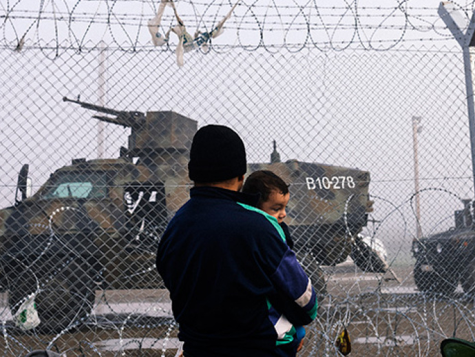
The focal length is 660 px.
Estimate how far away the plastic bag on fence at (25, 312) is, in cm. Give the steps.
Opposite edges: (29, 295), (29, 330)
True size ≈ 33.4 cm
Apparent size = 330 − 295 = 35 px
Depth = focal length × true size / apparent size = 660 × 33.4 / 35 = 629.8 cm
